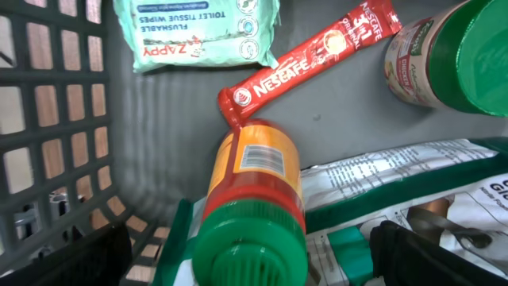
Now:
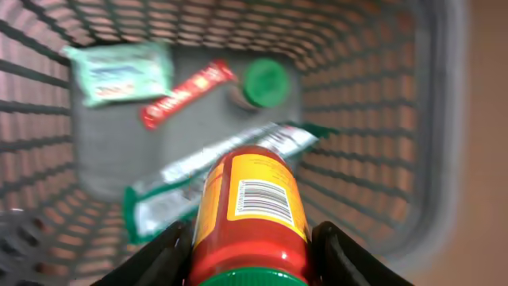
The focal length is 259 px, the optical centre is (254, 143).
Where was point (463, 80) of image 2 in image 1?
out of view
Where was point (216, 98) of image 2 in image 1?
[356, 74]
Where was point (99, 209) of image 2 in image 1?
[142, 231]
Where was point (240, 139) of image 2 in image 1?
[387, 159]
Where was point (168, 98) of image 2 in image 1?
[268, 70]
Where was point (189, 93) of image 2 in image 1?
[307, 63]
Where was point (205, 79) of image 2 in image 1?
[344, 35]
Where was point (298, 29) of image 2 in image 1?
out of view
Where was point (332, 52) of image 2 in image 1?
out of view
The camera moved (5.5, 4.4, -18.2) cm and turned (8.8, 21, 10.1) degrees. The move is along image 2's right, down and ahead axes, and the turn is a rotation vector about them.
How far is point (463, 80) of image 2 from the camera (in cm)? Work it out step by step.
Same point in image 1: out of view, so can't triangulate
Estimated depth ≈ 24.1 cm
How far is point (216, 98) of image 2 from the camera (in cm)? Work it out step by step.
Same point in image 1: (356, 74)
Lens distortion: small
Without the rotation = (356, 74) rotated by (-8.8, -21, -10.1) degrees = (246, 111)
Disparity in x = 246 - 216 = 30 px
Pixels from centre = 246 - 254 = -8 px
Depth = (focal length · move right - pixels from centre · move ahead) / disparity = (259 · 5.5 - (-8) · (-18.2)) / 30 = (1424.5 - 145.6) / 30 = 1278.9 / 30 = 42.6 cm
